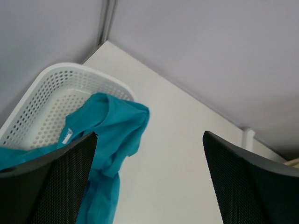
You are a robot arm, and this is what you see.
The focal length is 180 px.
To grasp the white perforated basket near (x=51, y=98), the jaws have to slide left.
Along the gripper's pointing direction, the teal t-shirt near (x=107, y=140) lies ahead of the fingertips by 10 centimetres.
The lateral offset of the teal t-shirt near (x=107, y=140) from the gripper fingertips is 8 centimetres to the left.
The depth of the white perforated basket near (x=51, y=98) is 47 centimetres.
